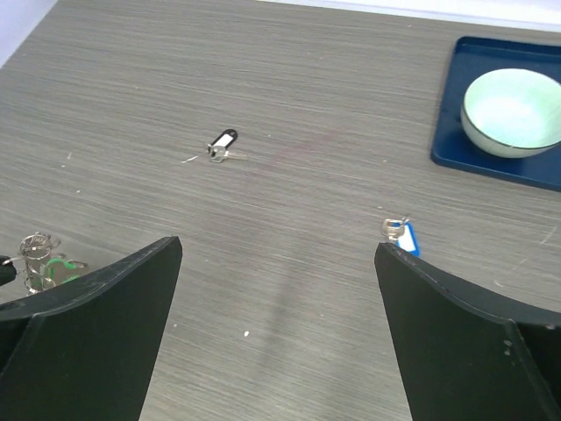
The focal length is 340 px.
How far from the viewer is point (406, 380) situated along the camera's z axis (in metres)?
0.115

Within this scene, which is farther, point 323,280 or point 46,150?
point 46,150

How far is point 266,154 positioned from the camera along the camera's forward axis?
0.451m

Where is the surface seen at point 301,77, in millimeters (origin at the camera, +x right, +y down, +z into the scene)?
(28, -193, 499)

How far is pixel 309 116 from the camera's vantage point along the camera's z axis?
468 millimetres

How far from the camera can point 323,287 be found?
14.57 inches

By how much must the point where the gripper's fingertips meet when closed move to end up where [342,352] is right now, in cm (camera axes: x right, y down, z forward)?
(6.3, 12.4, 19.2)

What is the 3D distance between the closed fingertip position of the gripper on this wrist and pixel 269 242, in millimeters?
251

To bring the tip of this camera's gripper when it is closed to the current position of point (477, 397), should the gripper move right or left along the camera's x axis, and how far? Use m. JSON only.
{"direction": "right", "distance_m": 0.046}

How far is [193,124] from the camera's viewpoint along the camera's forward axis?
0.487 metres

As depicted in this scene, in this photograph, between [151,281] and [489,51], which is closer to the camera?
[151,281]

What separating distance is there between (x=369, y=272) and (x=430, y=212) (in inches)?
3.96

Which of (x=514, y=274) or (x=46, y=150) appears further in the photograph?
(x=46, y=150)

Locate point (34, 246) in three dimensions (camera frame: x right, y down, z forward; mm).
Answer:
(-238, 35, 327)

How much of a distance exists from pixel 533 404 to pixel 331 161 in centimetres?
38.4

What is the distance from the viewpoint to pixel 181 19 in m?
0.589

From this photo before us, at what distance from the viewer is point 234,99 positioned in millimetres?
497

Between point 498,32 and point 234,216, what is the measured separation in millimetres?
461

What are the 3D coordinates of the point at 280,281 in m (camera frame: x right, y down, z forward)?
(-0.001, 0.079, 0.378)

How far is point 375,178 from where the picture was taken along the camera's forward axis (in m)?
0.417

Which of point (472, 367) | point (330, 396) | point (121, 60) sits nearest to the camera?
point (472, 367)

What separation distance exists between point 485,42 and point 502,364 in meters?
0.541

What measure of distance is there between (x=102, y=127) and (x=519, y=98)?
551mm

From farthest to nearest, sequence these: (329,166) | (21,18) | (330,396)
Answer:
1. (21,18)
2. (329,166)
3. (330,396)

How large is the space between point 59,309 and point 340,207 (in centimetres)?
35.3

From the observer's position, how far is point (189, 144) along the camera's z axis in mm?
473

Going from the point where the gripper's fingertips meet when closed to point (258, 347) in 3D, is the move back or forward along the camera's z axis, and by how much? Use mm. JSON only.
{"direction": "forward", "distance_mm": 203}
